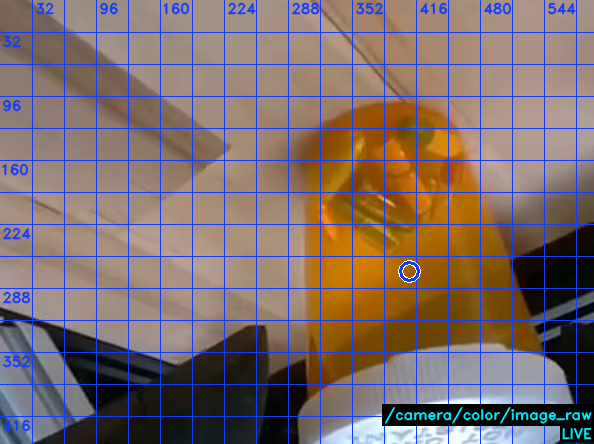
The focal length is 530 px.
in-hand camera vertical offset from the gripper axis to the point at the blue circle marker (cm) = up by 2.1
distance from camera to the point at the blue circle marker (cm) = 9.0
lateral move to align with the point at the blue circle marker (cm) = left by 0.4
